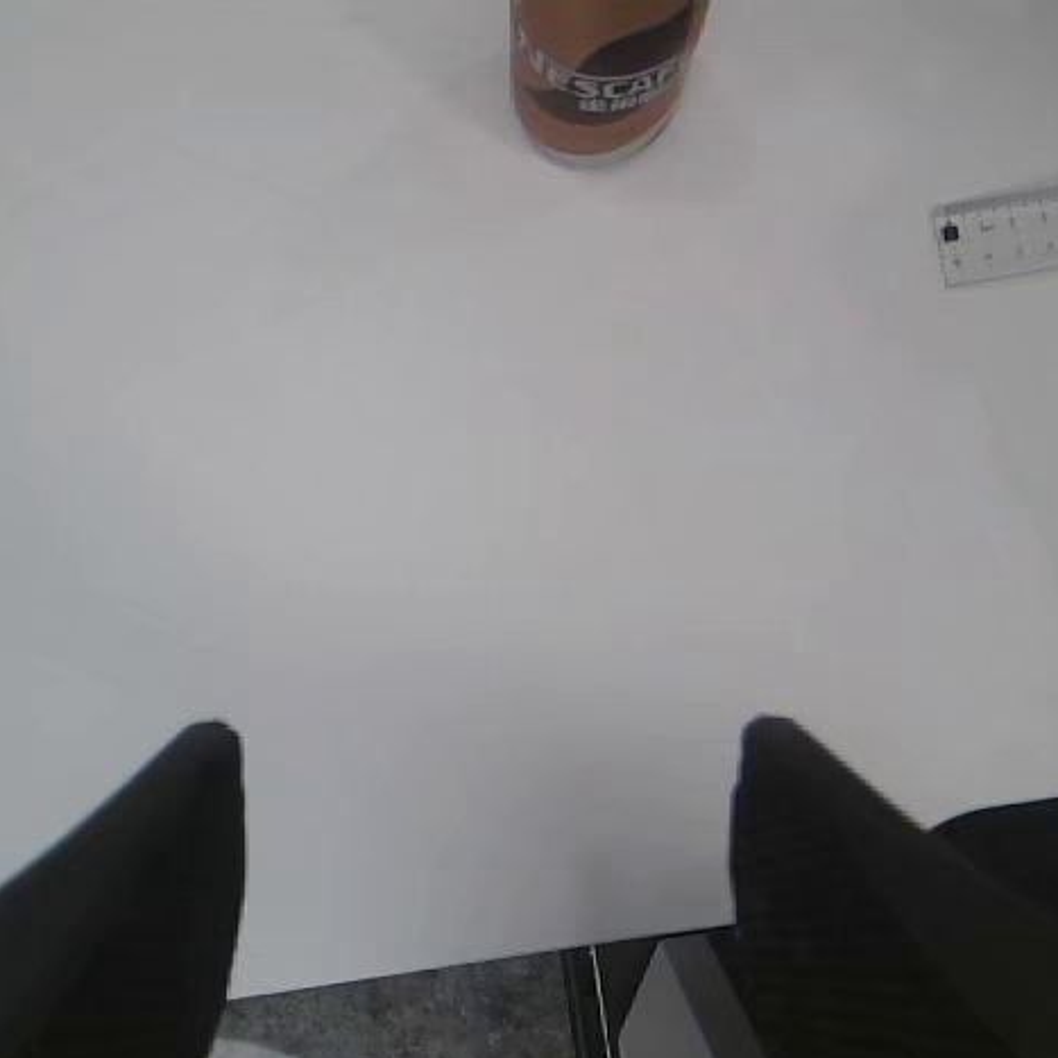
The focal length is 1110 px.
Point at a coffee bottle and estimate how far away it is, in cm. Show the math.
Pixel: (599, 66)
Opposite edges: (513, 81), (683, 81)
Span in the image = 683 - 513 = 170 px
Real span ≈ 5.3 cm
Depth = focal length * real span / span in the image = 1110 * 5.3 / 170 = 34.6 cm
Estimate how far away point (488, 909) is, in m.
0.374
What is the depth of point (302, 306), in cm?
39.2
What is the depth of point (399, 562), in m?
0.384
